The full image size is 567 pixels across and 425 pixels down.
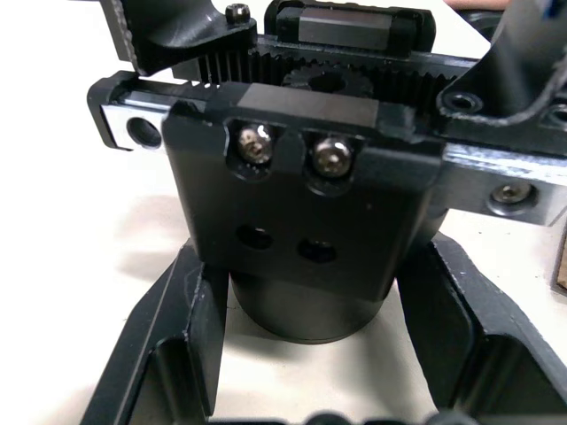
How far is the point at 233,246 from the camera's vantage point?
6.0 cm

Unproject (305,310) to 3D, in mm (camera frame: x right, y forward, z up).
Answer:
(6, 74, -23)

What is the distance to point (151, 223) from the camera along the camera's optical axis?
0.121 m

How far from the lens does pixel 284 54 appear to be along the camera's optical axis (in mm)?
70

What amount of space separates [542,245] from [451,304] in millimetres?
82

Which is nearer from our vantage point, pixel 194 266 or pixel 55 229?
pixel 194 266

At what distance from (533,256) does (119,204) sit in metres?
0.147

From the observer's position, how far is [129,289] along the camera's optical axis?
0.332 feet

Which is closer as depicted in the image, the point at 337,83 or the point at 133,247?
the point at 337,83

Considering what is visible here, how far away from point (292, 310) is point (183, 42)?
57 mm

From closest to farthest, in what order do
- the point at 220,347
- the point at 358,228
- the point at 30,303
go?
the point at 358,228 → the point at 220,347 → the point at 30,303

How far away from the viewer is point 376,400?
0.273 feet

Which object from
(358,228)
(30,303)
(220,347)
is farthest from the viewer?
(30,303)

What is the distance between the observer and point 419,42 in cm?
7.1

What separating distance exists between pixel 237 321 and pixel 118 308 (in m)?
0.034

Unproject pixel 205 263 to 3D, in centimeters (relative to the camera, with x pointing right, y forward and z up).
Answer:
(-1.5, 7.1, -1.2)

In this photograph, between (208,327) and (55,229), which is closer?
(208,327)

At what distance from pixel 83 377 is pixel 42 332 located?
0.019 meters

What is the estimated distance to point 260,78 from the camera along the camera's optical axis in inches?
2.84

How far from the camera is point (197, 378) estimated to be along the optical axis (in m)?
0.061

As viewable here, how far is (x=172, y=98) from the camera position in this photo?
60mm

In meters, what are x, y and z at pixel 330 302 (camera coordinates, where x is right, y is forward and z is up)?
(0.011, 0.072, -0.020)
